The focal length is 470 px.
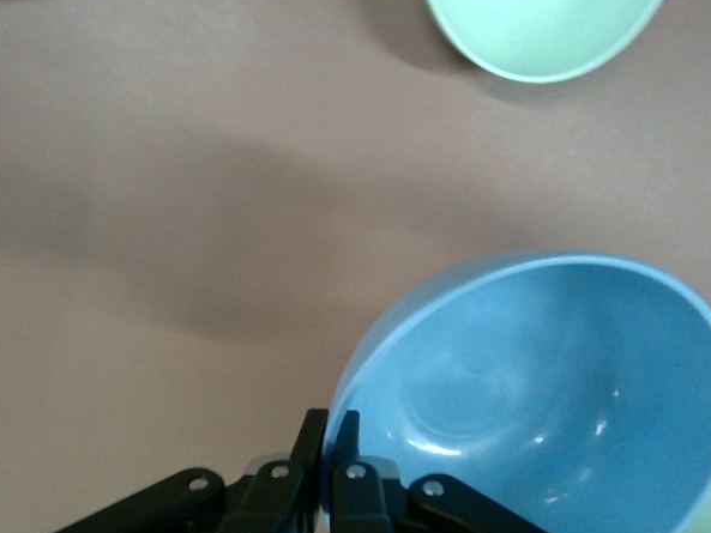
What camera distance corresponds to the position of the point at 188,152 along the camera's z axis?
291mm

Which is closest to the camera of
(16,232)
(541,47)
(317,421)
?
(317,421)

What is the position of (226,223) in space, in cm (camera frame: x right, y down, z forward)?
(-8.6, -2.8, 31.0)

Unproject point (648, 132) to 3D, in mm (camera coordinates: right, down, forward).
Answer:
(204, -94, 321)

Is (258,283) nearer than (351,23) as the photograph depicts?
No

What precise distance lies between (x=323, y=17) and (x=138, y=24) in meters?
0.10

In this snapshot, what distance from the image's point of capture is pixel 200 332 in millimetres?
335

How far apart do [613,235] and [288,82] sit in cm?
25.8

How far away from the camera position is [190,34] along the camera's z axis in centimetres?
27.0

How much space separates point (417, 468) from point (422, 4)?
10.11 inches

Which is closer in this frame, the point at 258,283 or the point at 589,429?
the point at 589,429

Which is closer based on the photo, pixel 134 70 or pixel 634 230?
pixel 134 70

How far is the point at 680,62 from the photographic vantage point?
307 millimetres

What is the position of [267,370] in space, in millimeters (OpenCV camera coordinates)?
(-67, 79, 352)

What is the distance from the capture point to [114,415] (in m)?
0.35

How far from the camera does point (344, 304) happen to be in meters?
0.34

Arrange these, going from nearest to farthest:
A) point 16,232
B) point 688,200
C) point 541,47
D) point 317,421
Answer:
point 317,421 → point 541,47 → point 16,232 → point 688,200

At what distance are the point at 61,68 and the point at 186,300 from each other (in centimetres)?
15.7

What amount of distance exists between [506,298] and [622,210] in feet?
0.77

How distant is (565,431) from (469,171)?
0.629 feet

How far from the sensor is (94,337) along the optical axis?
327 mm

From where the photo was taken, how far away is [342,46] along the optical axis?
0.924ft

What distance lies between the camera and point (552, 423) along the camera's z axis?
0.580ft
